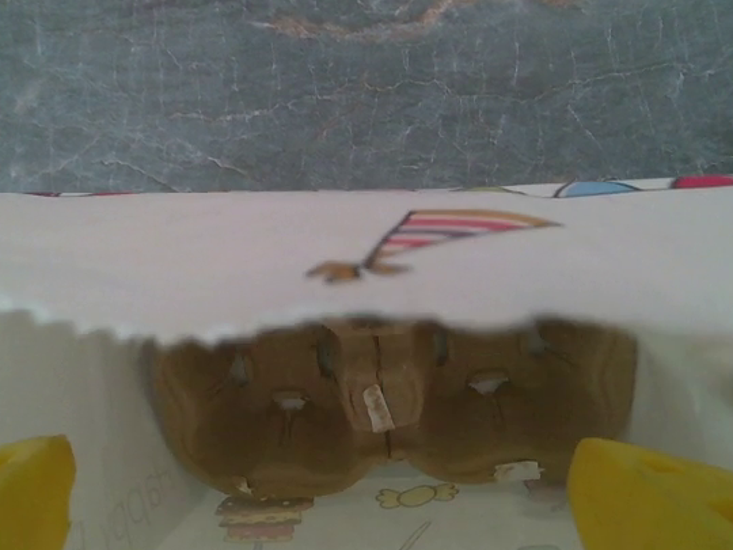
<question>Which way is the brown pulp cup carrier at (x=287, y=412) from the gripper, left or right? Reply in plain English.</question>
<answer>The lateral correction needed for the brown pulp cup carrier is to the left.</answer>
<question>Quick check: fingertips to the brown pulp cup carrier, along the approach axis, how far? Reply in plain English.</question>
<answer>For the fingertips to be even with the brown pulp cup carrier, the arm must advance 0.152 m.</answer>
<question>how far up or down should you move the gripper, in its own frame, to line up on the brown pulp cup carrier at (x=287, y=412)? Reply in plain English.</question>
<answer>The gripper's vertical error to the brown pulp cup carrier at (x=287, y=412), expressed in its own frame, is 0.122 m down.</answer>
